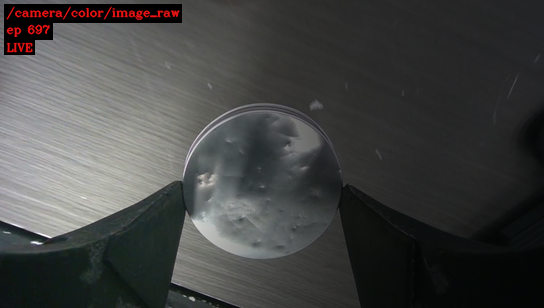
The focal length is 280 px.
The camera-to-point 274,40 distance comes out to 20.6 cm.
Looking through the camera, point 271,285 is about 24.7 cm away.
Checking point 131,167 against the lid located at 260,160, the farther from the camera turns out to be point 131,167.
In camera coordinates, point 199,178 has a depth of 13.6 cm.
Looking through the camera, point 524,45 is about 20.9 cm away.
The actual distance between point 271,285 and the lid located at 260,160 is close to 15.9 cm.
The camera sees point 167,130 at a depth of 21.9 cm.
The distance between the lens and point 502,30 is 20.6 cm.
